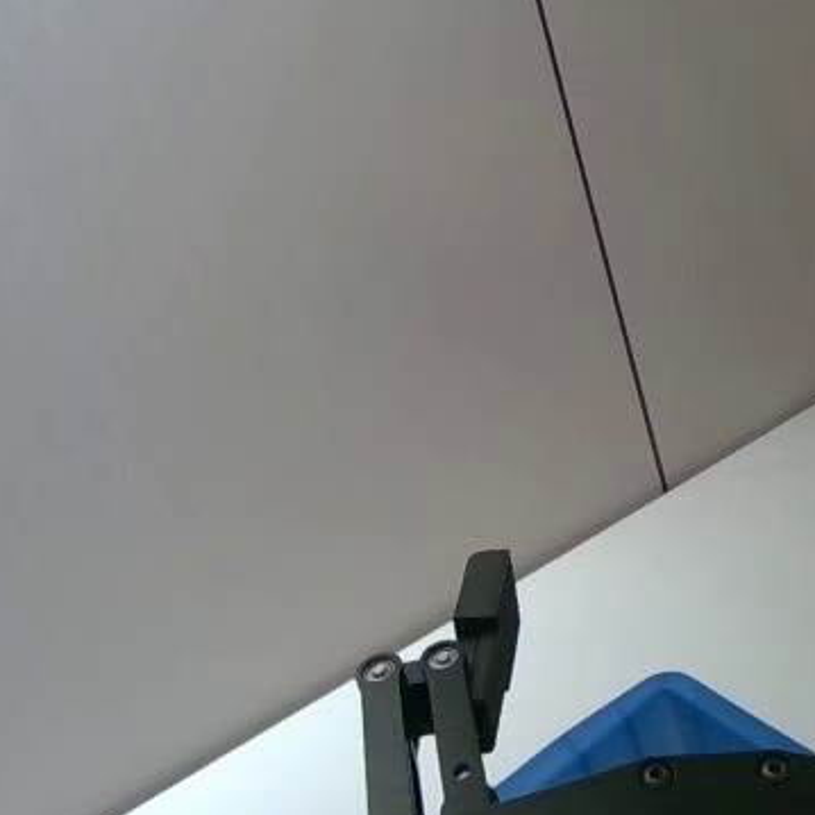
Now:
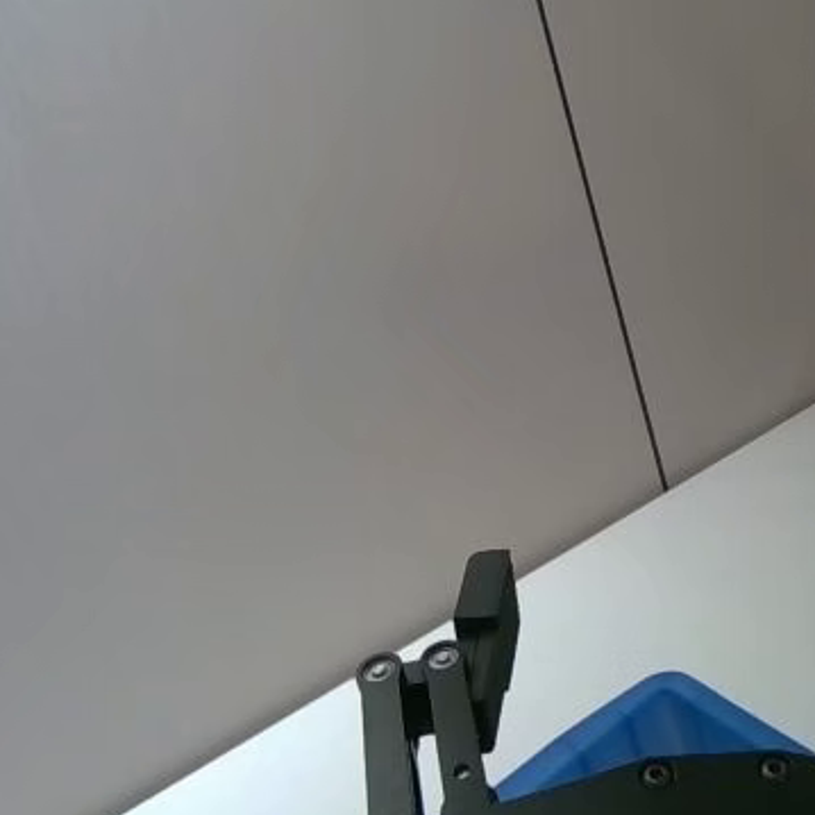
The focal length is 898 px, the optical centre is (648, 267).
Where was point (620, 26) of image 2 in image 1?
[620, 26]
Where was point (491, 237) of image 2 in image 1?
[491, 237]
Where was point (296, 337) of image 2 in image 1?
[296, 337]
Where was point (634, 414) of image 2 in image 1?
[635, 415]
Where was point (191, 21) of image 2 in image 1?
[191, 22]
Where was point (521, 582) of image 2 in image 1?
[521, 582]
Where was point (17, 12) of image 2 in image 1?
[17, 13]
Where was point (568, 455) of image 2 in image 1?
[569, 456]
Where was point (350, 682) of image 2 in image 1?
[350, 683]
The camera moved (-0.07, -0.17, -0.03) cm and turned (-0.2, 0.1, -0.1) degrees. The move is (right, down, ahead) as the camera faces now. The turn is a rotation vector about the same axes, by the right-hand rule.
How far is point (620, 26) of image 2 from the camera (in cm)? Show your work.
Match in image 1: (620, 26)
Lens distortion: small
Corrected for the turn = (620, 26) rotated by (0.2, -0.1, 0.1) degrees = (619, 23)
Disparity in y = 23 − 26 = -3 px, too small to triangulate
Depth by eye ≈ 61.6 cm
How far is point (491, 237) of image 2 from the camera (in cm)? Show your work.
Match in image 1: (491, 237)
Lens distortion: small
Corrected for the turn = (491, 237) rotated by (0.2, -0.1, 0.1) degrees = (489, 234)
Disparity in y = 234 − 237 = -3 px, too small to triangulate
Depth by eye ≈ 57.3 cm
